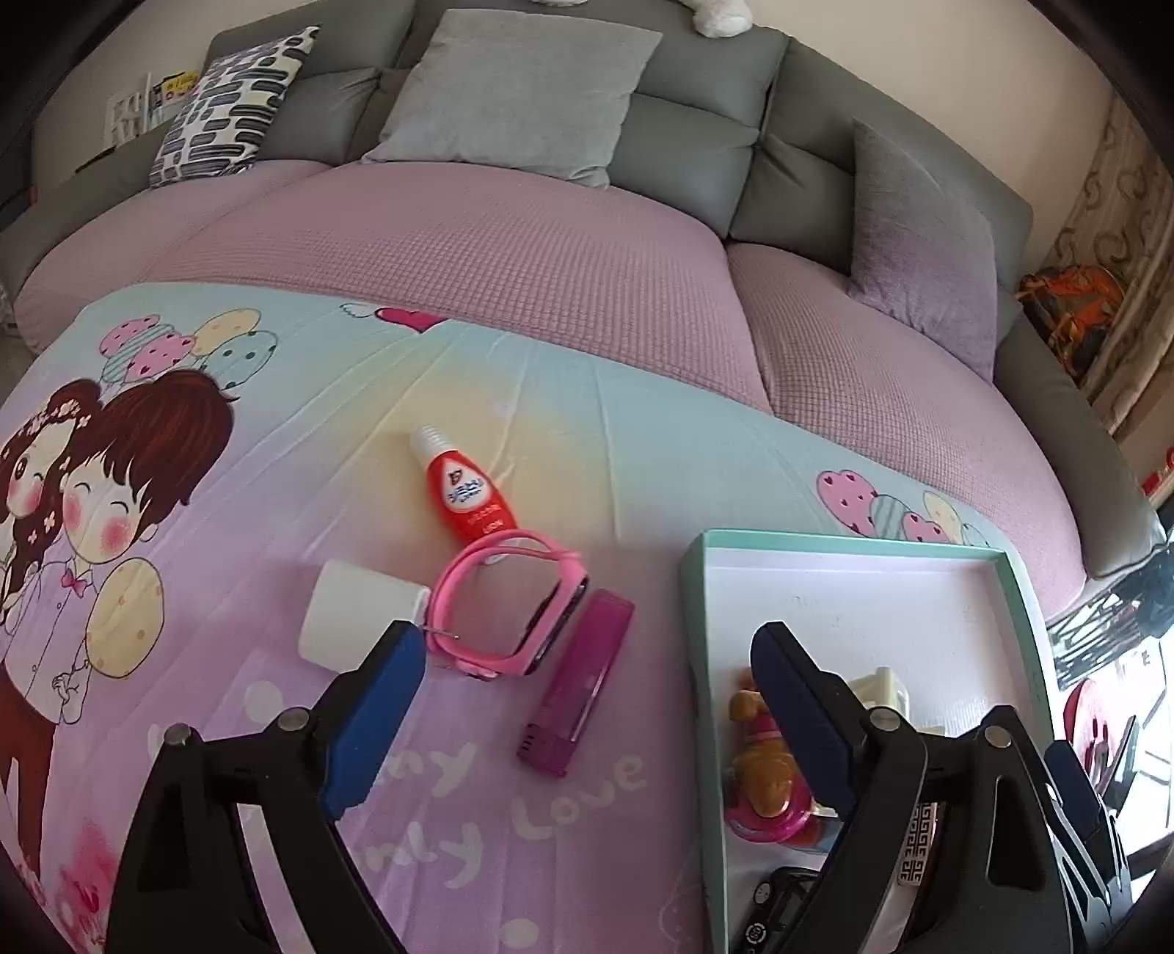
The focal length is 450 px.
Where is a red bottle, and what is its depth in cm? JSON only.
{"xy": [475, 508], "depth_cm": 18.8}
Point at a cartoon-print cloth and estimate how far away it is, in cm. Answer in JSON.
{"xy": [478, 853], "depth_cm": 12.5}
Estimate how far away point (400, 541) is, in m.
0.188
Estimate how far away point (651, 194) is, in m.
0.640
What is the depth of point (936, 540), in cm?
26.9
